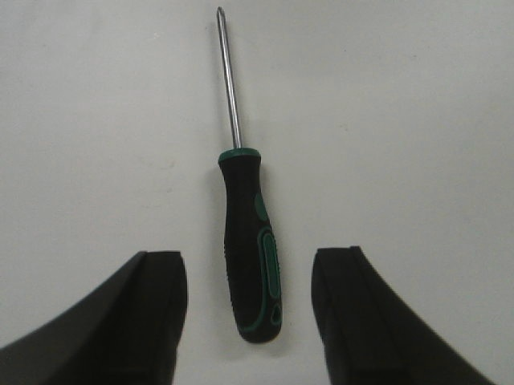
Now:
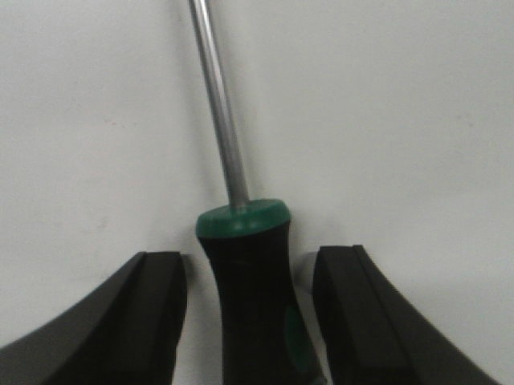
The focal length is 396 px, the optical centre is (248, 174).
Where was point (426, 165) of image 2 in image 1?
[335, 148]
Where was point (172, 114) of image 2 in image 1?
[214, 116]
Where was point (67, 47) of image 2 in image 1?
[168, 84]
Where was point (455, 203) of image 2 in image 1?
[350, 167]
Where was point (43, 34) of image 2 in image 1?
[158, 78]
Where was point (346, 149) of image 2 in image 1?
[297, 138]
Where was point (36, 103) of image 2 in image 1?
[150, 108]
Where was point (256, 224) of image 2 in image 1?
[251, 156]
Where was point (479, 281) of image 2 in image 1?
[363, 208]
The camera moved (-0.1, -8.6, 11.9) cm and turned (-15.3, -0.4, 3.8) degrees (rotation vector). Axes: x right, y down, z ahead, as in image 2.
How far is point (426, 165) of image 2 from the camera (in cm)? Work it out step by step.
Same point in image 1: (335, 148)
Lens distortion: small
Without the rotation = (335, 148) rotated by (15.3, 0.4, -3.8) degrees = (337, 31)
Shift in y = 31 - 165 = -134 px
Pixels from centre = 31 - 174 = -143 px
Depth = (focal length · move down - pixels from centre · move ahead) / shift = (396 · (-8.6) - (-143) · 11.9) / (-134) = (-3405.6 - (-1701.7)) / (-134) = -1703.9 / (-134) = 12.7 cm
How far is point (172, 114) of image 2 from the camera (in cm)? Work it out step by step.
Same point in image 1: (214, 116)
Lens distortion: small
Without the rotation = (214, 116) rotated by (15.3, 0.4, -3.8) degrees = (206, 3)
Shift in y = 3 - 114 = -111 px
Pixels from centre = 3 - 174 = -171 px
Depth = (focal length · move down - pixels from centre · move ahead) / shift = (396 · (-8.6) - (-171) · 11.9) / (-111) = (-3405.6 - (-2034.9)) / (-111) = -1370.7 / (-111) = 12.3 cm
